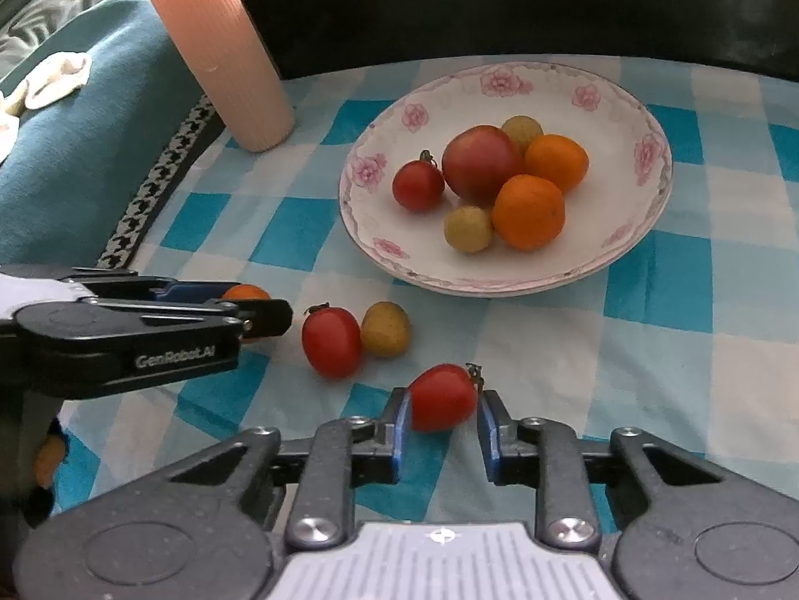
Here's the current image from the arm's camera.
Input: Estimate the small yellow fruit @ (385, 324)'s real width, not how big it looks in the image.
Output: About 0.024 meters across.
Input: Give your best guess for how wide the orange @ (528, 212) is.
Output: Probably around 0.034 meters.
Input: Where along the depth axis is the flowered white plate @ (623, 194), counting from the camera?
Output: It's about 0.215 meters away.
